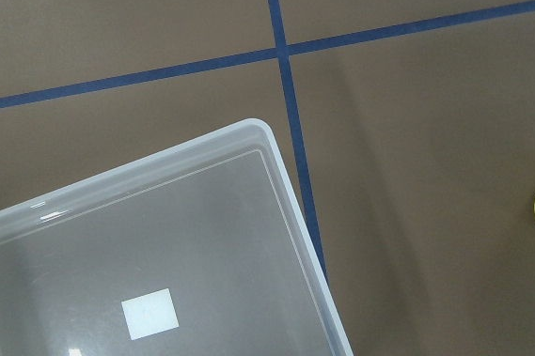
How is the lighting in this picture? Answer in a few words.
Dim, with soft shadows
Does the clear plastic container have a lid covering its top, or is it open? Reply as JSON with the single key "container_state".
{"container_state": "open"}
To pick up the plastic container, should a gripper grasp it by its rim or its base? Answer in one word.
Rim
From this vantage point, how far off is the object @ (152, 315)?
It's 0.383 meters away.
